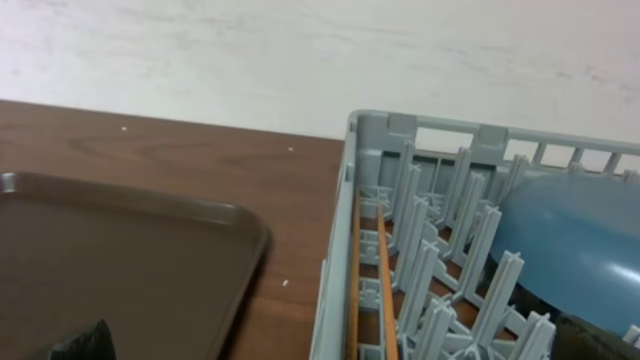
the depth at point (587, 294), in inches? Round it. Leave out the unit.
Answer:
10
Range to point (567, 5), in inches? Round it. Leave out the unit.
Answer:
20
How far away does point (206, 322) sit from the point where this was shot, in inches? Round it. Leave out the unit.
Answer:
12
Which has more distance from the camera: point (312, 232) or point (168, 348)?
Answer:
point (312, 232)
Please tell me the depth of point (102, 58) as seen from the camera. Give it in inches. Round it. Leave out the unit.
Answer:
23
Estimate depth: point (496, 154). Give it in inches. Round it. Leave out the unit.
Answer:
16
